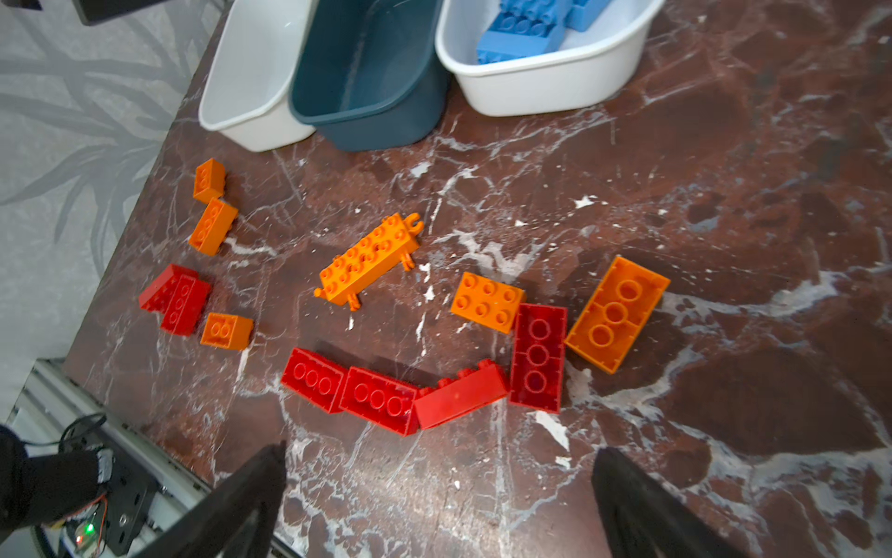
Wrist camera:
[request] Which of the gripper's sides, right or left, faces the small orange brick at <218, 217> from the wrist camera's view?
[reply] Left
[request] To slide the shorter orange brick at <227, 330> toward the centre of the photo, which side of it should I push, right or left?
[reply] Left
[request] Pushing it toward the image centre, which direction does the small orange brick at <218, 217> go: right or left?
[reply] Right
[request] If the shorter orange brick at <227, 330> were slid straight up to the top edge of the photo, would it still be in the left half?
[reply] Yes
